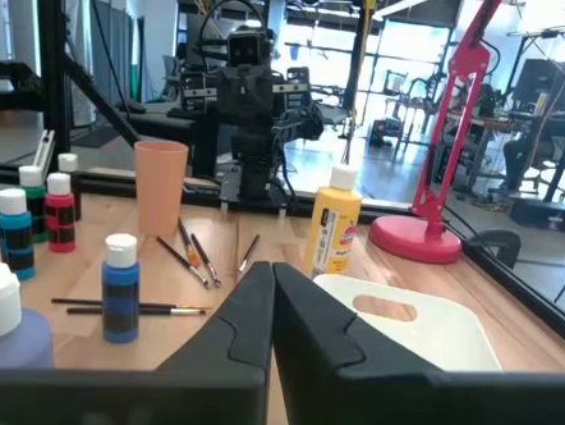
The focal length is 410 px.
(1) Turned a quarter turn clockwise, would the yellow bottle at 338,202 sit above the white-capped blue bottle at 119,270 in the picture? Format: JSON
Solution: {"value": "no"}
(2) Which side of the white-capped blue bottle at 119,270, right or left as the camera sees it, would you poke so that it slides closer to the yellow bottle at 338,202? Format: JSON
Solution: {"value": "left"}
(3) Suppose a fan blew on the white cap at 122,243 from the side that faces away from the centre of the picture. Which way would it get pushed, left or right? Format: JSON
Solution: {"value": "right"}
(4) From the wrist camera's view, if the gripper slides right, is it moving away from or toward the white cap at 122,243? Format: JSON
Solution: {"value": "away from"}
